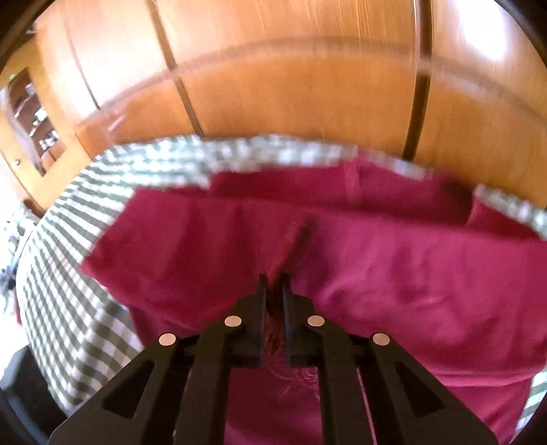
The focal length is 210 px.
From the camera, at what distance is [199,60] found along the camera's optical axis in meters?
0.24

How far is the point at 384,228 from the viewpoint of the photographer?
0.14 m

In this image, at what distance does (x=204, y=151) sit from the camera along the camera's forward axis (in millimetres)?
338

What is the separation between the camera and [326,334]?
0.07 metres

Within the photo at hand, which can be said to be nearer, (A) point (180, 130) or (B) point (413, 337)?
(B) point (413, 337)

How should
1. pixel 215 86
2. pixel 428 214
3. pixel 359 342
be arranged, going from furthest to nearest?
pixel 215 86 > pixel 428 214 > pixel 359 342

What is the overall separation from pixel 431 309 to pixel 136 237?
0.30 meters

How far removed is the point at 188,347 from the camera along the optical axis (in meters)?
0.07

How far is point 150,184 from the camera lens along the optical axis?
310mm

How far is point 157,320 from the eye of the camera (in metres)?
0.15

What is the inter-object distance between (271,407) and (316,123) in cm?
33.1

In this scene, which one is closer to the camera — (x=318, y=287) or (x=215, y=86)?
(x=318, y=287)

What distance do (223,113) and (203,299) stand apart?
305mm

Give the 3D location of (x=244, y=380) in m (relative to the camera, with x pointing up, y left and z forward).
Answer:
(-0.104, 0.020, 0.116)

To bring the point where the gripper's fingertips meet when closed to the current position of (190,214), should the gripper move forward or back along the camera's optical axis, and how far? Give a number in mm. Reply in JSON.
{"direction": "forward", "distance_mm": 68}

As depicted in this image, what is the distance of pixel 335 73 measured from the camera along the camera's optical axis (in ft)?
0.67

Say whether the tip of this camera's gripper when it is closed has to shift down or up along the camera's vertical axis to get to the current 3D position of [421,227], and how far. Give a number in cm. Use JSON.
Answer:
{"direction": "up", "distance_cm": 3.8}

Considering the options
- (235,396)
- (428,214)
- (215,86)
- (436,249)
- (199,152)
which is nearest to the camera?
(235,396)

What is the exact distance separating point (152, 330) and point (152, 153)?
37.4 cm

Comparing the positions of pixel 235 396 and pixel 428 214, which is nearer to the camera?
pixel 235 396

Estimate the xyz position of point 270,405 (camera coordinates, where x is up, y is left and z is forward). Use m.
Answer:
(-0.120, 0.002, 0.106)

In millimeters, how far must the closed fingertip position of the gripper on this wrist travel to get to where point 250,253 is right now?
45

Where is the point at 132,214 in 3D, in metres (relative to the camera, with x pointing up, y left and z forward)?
(0.018, 0.178, 0.223)

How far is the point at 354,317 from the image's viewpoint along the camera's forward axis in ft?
0.45

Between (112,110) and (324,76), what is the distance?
54.0 centimetres

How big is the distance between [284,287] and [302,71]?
0.869ft

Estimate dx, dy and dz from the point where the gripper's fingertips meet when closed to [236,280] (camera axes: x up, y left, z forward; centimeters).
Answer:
(-0.3, 3.0, 2.8)
